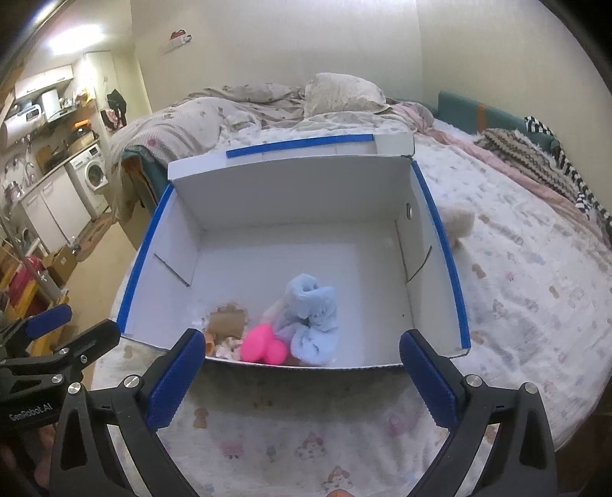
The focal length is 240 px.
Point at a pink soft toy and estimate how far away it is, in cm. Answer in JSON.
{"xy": [264, 343], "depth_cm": 21.7}
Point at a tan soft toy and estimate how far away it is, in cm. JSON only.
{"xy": [227, 321], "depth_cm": 28.4}
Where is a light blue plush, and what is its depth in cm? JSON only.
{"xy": [311, 313], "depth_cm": 23.0}
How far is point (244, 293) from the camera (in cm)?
32.0
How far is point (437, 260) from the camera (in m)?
0.209
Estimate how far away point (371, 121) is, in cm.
91.1
